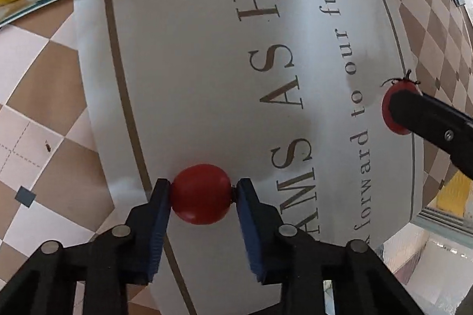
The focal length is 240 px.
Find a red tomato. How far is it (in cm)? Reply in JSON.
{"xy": [201, 189], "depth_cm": 11.4}
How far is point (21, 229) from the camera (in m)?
0.121
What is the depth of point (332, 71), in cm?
15.0
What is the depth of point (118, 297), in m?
0.048
